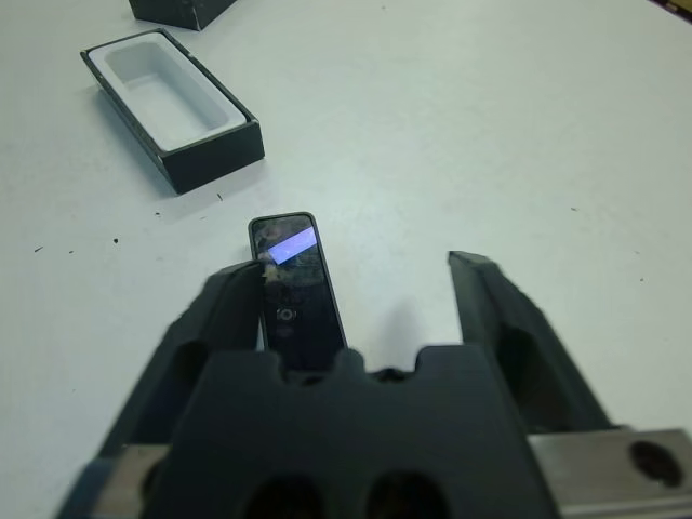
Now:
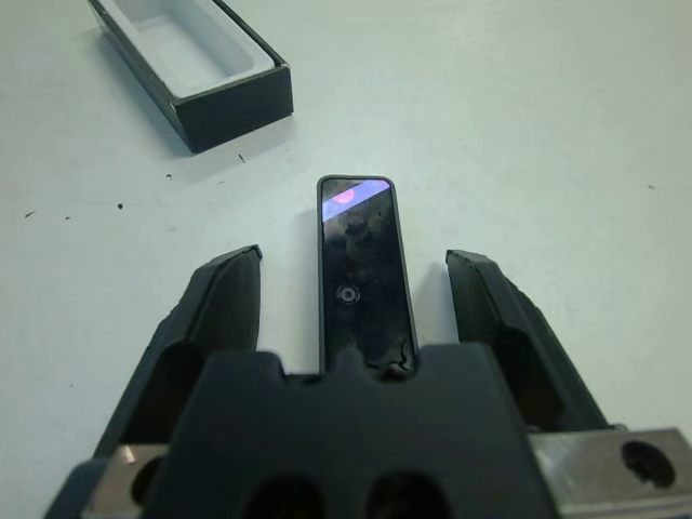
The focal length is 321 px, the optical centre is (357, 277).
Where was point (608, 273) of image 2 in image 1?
hidden
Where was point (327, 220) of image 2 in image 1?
moved
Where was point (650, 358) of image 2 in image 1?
hidden
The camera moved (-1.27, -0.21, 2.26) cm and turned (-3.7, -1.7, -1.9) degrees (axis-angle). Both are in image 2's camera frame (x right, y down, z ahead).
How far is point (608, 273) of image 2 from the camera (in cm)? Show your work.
Same point in image 1: hidden, so can't triangulate
Estimated depth ~ 12.5 cm
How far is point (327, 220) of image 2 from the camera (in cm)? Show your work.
Same point in image 1: it moved, so can't triangulate
Estimated depth ~ 11.0 cm
